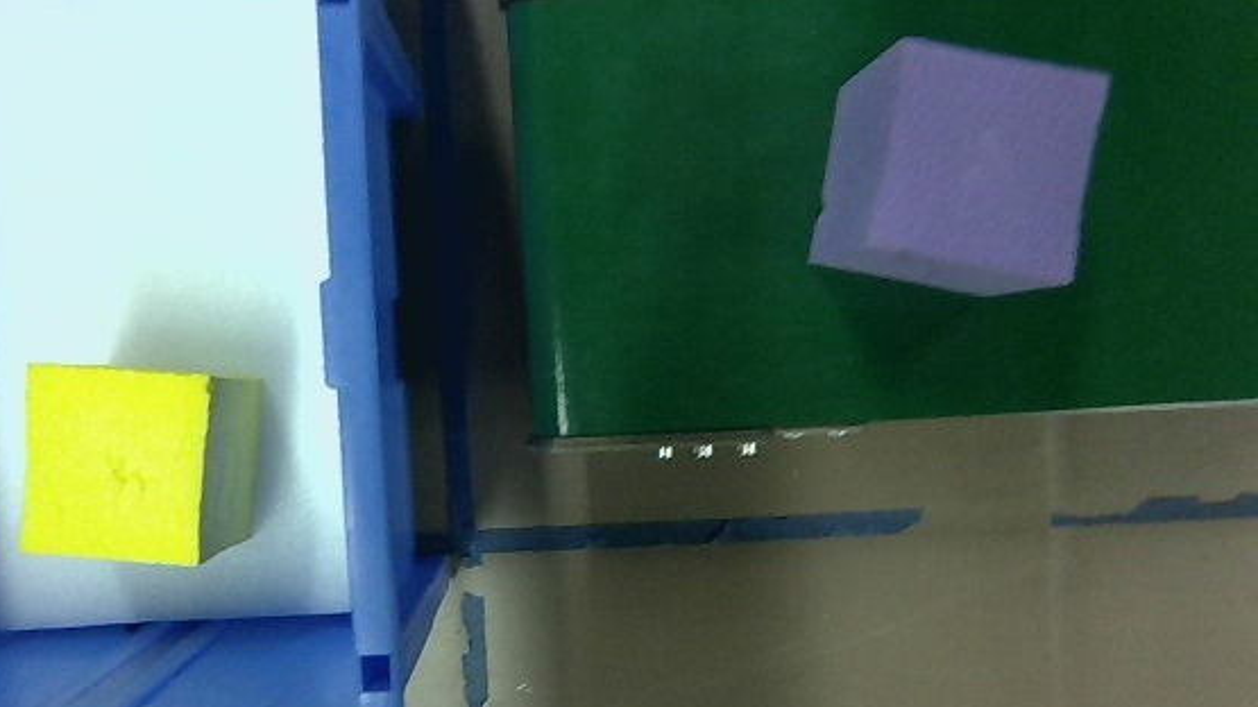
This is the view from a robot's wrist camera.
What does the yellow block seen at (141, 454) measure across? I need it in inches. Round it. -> Around 3 in.
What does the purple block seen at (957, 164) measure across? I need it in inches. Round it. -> Around 3 in.
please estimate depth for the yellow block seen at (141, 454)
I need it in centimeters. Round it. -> Around 34 cm.
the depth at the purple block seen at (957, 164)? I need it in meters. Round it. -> Around 0.31 m.
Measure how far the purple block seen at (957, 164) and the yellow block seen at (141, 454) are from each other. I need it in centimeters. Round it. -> Around 27 cm.
